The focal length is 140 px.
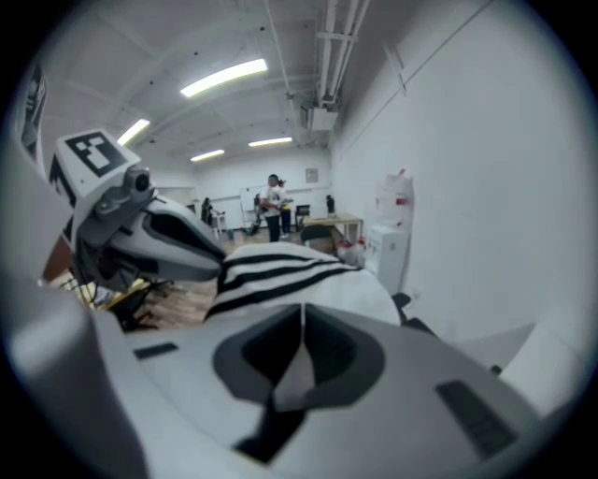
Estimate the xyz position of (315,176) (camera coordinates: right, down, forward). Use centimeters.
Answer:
(45.6, -216.8, 495.0)

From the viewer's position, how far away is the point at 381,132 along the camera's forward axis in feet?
4.167

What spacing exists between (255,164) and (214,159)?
1.841 m

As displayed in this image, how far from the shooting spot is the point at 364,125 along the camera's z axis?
164.5 centimetres

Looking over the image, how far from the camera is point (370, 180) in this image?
1.796m

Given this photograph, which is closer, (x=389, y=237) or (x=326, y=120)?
(x=389, y=237)

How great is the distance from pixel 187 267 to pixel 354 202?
282.3 centimetres

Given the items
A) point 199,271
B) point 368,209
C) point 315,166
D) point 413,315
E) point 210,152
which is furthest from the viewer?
point 315,166

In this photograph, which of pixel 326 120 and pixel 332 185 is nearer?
pixel 326 120

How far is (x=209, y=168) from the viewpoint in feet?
15.926

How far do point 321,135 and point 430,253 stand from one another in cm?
457.2

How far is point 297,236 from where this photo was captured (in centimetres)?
452.0

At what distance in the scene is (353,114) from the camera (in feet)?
6.383

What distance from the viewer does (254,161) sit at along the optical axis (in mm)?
4785

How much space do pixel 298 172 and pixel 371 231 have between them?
172.15 inches

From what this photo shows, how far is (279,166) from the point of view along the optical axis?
4852mm

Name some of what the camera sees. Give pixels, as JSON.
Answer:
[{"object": "garment", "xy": [281, 272]}]

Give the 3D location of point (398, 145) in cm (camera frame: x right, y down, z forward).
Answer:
(90.3, -84.8, 104.5)
